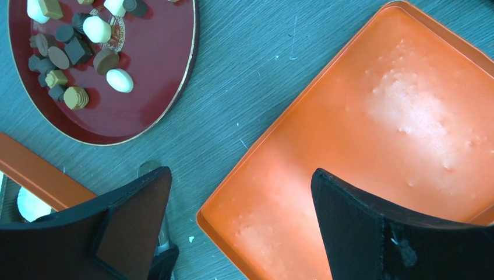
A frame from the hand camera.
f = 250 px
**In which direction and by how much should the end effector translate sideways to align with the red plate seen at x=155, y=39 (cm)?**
10.7 left

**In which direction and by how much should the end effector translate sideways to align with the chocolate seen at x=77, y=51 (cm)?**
21.7 left

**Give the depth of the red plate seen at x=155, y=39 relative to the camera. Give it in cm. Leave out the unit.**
31.3

